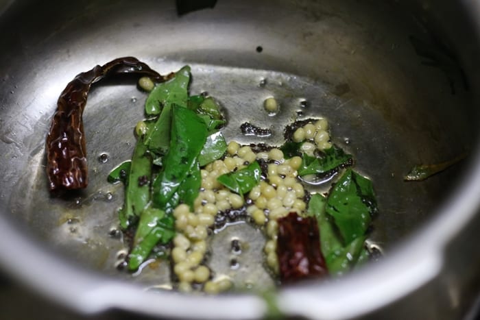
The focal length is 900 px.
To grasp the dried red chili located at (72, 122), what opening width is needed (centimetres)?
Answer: 1.1 centimeters
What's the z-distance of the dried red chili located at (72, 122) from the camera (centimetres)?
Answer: 30.7 centimeters
